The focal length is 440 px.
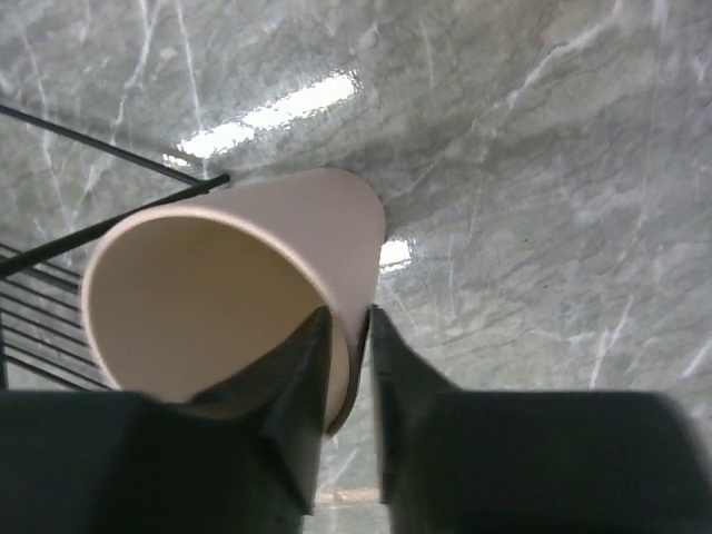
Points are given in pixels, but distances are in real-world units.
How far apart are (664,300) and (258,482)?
23.3cm

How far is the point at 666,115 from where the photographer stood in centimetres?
19.0

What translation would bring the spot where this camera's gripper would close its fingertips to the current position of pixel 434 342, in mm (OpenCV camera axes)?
(47, 27, 108)

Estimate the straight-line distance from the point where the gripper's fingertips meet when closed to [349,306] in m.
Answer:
0.03

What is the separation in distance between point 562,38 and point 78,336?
35.6 centimetres

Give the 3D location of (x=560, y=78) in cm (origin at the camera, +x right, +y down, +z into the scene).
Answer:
(8.7, -8.3, 19.3)

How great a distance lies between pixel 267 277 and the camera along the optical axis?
214 millimetres

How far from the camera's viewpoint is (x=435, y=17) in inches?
7.63

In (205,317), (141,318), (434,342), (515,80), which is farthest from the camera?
(434,342)

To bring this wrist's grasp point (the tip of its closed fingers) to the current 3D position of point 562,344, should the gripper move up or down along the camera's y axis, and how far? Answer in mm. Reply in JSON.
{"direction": "down", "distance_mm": 26}

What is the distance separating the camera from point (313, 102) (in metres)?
0.22

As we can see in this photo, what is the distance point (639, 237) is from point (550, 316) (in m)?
0.06

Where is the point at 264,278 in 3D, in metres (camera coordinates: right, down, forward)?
(-0.048, 0.007, 0.212)

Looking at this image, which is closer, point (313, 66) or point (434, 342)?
point (313, 66)

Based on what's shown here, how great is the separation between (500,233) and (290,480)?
0.584 feet

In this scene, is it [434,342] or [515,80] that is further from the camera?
[434,342]

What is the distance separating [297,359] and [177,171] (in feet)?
0.62

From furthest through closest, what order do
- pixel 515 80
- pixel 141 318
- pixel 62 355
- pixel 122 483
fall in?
pixel 62 355
pixel 515 80
pixel 141 318
pixel 122 483

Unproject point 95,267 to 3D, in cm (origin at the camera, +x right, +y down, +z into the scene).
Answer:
(-7.7, 0.1, 12.4)

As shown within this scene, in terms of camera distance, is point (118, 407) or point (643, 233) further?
point (643, 233)

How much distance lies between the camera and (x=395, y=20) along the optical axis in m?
0.20

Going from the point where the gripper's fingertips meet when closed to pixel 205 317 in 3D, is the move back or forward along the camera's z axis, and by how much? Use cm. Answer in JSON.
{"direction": "forward", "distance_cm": 2.6}

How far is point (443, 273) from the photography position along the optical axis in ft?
0.79

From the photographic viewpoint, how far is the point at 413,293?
0.25 metres

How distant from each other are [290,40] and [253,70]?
2.5 cm

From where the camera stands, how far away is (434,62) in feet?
0.66

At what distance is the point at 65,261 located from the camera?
0.960ft
